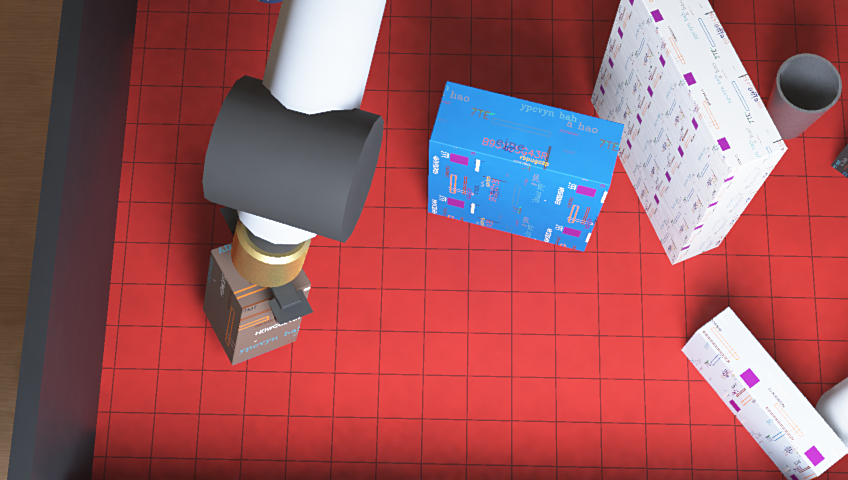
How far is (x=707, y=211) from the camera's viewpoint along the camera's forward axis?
4.058 ft

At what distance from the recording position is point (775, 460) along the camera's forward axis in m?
1.325

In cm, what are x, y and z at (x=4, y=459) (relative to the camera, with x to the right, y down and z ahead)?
(-69.4, 36.3, 219.5)

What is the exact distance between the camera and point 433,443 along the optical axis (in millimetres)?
1339

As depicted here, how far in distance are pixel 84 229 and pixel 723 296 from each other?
653 millimetres

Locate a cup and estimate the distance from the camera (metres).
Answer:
[804,91], 1.424 metres

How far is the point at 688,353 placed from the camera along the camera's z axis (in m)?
1.356

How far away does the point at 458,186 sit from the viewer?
1316 millimetres

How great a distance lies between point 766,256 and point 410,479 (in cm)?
44.2

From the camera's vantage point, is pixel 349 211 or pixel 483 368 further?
pixel 483 368

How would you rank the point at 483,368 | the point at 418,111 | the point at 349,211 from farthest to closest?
the point at 418,111
the point at 483,368
the point at 349,211

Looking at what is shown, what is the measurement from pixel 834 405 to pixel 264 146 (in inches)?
24.36

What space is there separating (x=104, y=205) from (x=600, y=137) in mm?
511

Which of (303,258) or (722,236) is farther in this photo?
(722,236)

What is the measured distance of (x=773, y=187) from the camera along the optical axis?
1.425 m

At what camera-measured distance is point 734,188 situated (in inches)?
47.10

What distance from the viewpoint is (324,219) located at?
1061 mm

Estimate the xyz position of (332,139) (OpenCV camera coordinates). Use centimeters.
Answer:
(-7.2, -8.0, 105.0)
